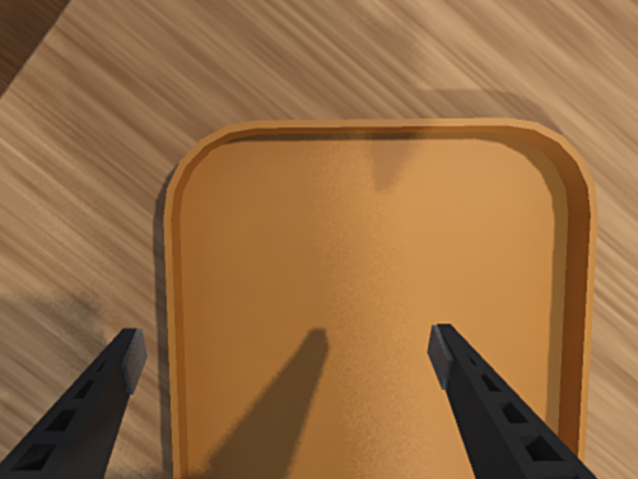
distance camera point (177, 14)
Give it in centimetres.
20.0 centimetres
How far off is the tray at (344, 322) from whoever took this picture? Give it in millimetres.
210 millimetres
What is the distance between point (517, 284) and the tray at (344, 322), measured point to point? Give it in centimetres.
7.9 centimetres
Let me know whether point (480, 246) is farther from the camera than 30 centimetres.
Nope
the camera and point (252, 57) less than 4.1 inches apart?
Nope
